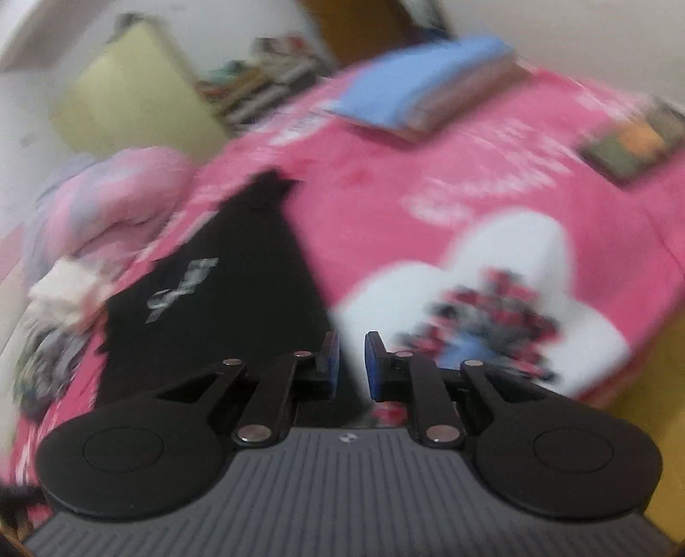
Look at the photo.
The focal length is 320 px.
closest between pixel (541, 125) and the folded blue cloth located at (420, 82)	pixel (541, 125)
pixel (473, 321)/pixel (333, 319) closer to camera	pixel (473, 321)
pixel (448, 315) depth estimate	19.4cm
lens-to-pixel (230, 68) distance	200.2cm
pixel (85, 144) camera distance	171.5cm
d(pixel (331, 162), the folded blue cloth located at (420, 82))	19.8cm
